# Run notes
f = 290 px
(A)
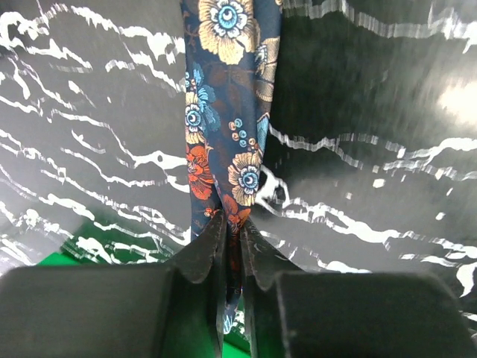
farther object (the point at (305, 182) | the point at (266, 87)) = point at (305, 182)
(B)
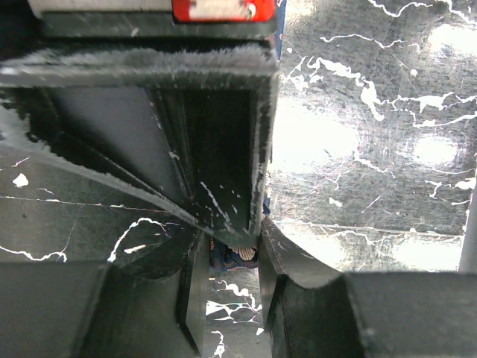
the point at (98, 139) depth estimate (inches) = 3
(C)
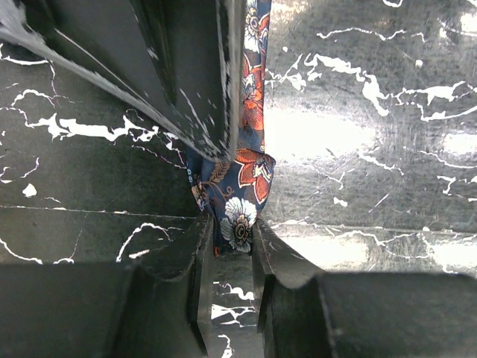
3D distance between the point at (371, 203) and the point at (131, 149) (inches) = 5
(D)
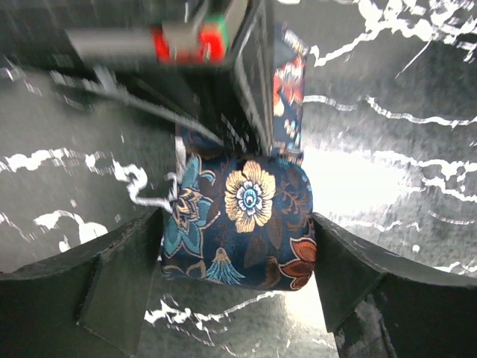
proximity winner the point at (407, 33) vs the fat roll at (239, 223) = fat roll at (239, 223)
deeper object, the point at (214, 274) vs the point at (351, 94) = point at (351, 94)
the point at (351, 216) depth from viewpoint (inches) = 7
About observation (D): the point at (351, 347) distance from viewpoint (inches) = 4
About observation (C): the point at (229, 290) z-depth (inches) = 6
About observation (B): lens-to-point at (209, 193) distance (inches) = 3
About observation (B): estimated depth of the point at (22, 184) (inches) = 6
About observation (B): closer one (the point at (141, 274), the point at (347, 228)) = point at (141, 274)
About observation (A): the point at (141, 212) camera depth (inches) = 9
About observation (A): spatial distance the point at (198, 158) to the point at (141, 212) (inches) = 4
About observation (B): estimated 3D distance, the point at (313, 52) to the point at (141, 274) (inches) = 6
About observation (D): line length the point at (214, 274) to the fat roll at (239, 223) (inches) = 1
